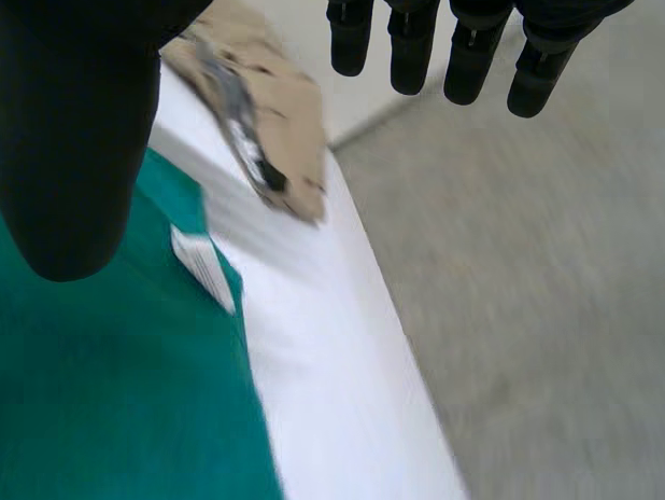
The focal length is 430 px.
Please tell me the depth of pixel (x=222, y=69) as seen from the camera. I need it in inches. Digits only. 18.2
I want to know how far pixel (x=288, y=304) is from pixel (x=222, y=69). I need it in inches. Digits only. 10.6
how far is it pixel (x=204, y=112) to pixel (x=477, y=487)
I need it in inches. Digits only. 23.5
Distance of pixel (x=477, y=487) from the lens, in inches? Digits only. 23.1
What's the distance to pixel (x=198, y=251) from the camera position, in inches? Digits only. 11.2
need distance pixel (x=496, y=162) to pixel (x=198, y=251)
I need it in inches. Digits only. 24.5
